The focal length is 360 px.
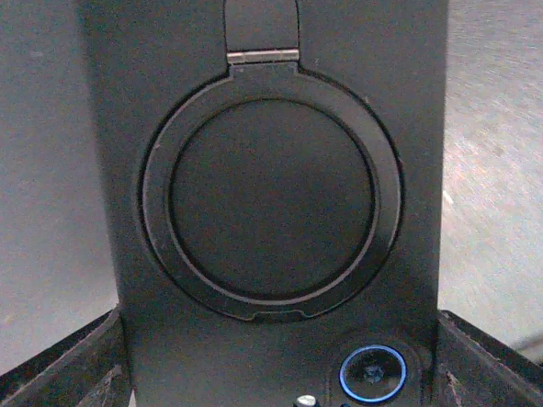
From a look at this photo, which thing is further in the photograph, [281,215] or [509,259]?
[509,259]

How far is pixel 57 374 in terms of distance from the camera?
0.066 m

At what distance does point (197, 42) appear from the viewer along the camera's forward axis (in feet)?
0.243

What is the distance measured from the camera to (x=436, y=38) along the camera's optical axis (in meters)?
0.074

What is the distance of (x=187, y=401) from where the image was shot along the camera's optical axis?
0.090m

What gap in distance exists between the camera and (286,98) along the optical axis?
0.076 m

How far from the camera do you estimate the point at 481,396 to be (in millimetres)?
75

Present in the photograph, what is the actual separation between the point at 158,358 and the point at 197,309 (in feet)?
0.055

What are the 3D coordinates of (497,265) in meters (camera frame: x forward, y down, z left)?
(0.112, 0.020, -0.072)

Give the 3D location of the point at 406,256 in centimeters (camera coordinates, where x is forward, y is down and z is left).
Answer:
(8.2, 1.2, -3.1)

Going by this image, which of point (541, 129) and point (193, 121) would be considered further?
point (541, 129)

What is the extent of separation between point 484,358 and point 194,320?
0.063 meters

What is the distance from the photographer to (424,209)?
8.0 centimetres

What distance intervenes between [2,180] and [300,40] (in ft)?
0.299

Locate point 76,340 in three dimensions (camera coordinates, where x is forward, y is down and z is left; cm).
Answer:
(7.7, 2.9, 4.1)

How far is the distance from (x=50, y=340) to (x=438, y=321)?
123 mm

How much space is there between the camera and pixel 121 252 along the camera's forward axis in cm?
8.3

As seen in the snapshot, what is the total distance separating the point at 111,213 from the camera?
82 mm

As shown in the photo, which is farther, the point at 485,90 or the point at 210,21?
the point at 485,90

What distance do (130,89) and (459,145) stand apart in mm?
85

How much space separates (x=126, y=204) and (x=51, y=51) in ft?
0.149
